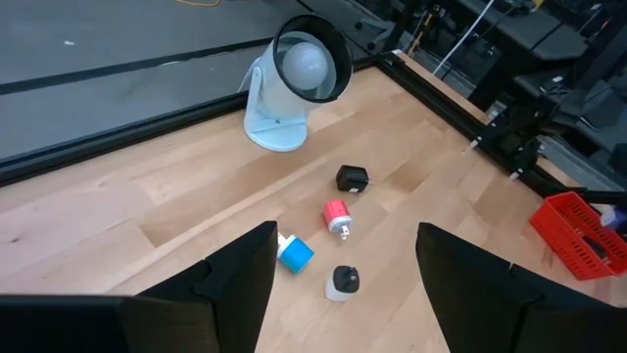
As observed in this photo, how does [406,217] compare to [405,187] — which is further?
[405,187]

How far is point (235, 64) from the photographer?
213.6 cm

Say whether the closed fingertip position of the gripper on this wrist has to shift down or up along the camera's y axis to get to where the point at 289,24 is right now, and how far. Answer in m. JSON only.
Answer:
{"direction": "up", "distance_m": 0.208}

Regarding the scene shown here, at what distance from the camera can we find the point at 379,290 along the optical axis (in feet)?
1.330

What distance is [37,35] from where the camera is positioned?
1.678 metres

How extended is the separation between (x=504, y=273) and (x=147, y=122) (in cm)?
45.8

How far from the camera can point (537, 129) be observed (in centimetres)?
63.1

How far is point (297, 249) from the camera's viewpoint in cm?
36.4

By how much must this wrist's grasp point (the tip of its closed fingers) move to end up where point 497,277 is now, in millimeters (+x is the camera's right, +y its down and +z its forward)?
(28, 2, -43)

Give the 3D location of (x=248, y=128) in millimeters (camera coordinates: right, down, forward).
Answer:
(-105, -78, 491)

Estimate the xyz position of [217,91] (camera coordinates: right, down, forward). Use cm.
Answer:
(-59.5, -52.6, 189.4)

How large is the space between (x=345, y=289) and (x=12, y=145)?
155.5 cm

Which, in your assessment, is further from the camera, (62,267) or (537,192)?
(537,192)

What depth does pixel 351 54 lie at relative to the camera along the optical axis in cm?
41.1

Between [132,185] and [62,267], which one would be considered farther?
[132,185]

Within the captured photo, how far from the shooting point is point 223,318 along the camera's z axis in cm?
6.2

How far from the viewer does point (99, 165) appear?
14.92 inches

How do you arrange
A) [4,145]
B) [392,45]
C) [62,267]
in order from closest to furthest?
[62,267] → [4,145] → [392,45]

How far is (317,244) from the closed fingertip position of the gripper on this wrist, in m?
0.314

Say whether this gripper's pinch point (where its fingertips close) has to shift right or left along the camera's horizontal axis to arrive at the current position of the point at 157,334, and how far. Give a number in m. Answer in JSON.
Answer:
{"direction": "left", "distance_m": 0.031}

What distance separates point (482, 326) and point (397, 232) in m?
0.421

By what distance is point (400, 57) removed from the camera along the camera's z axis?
865 mm

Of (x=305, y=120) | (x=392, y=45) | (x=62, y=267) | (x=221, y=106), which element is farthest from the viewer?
(x=392, y=45)

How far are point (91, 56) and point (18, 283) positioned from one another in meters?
1.897

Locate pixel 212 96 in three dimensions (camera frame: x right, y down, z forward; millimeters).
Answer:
(-610, -485, 1850)

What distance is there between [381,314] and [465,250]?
1.113ft

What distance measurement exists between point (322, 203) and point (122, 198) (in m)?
0.254
